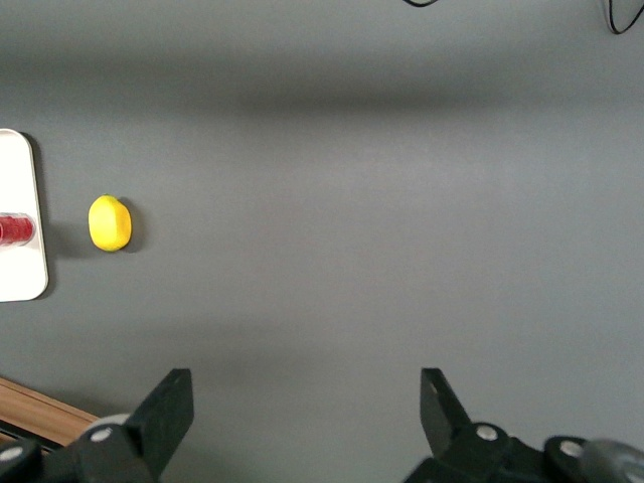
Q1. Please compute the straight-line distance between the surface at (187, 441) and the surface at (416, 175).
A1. 55.7 cm.

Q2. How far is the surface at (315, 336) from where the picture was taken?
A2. 60.6 cm.

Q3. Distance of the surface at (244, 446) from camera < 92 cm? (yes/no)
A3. Yes.

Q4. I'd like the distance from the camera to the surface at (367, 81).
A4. 56.3 cm.

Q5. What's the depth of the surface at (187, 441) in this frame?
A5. 65.4 cm.

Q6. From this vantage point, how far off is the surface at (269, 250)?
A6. 58.8 cm.

